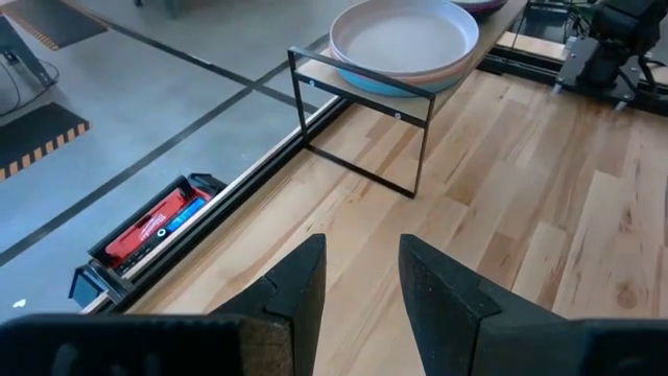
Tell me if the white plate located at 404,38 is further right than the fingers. Yes.
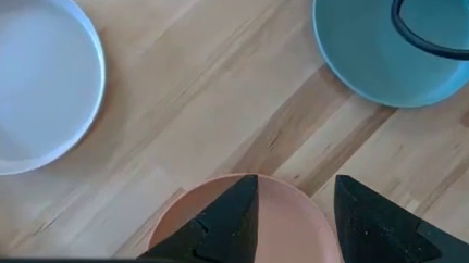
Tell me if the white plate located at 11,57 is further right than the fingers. No.
